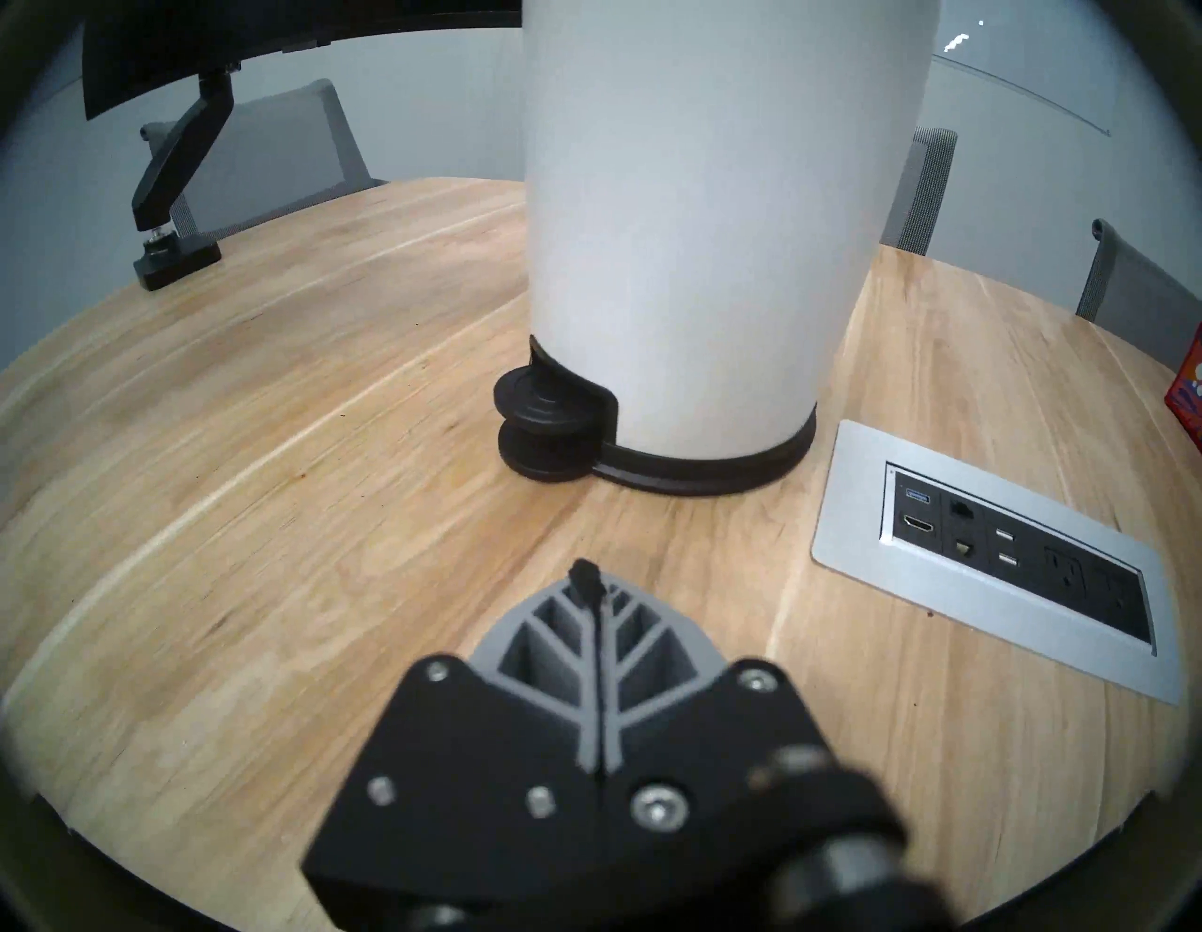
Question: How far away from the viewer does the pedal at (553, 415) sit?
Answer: ~8.2 in

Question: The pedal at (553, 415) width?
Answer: ~2.5 in

